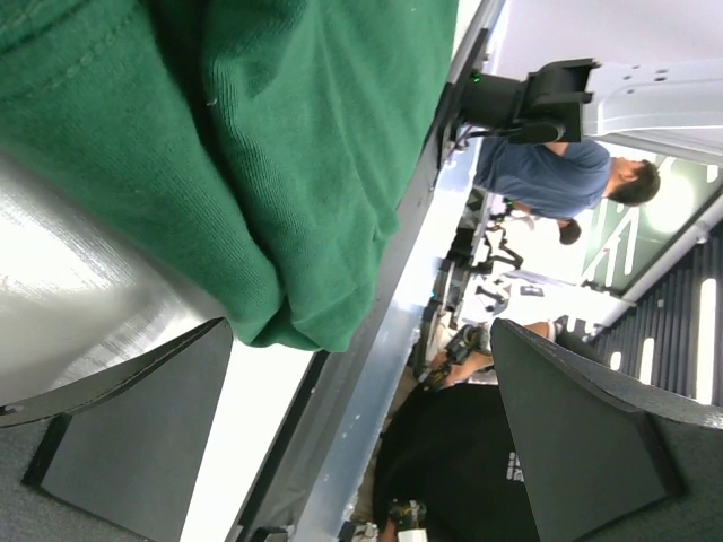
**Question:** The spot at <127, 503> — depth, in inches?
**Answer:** 3.4 inches

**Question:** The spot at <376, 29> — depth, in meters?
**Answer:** 0.162 meters

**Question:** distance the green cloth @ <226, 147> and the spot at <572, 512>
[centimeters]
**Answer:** 10.7 centimeters

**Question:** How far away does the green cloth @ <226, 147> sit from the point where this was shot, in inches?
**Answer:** 3.7 inches

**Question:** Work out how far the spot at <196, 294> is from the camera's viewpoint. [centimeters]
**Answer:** 15.6 centimeters

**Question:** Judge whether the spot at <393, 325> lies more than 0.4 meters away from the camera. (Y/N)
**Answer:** Y

